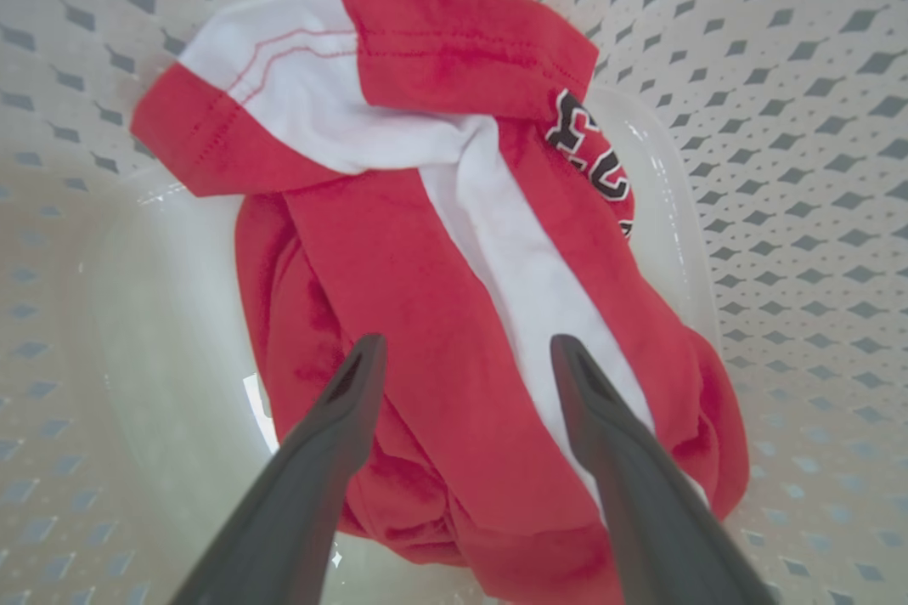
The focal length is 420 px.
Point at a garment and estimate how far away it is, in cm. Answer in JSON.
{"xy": [366, 109], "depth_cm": 10.9}
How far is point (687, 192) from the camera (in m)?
0.171
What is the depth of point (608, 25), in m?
0.129
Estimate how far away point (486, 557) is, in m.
0.126
